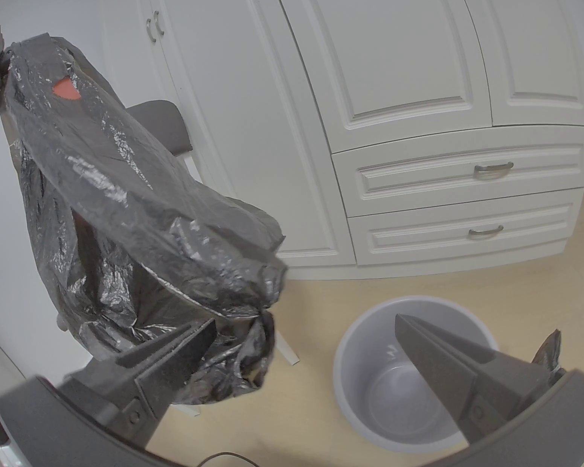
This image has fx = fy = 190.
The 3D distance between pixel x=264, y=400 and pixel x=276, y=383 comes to 5.5 centimeters.
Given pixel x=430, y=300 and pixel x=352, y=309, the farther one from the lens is pixel x=352, y=309.
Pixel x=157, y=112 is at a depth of 45.2 centimeters.
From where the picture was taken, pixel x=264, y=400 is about 41.2 centimeters away.
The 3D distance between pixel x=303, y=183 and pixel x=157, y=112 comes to 49.6 centimeters.
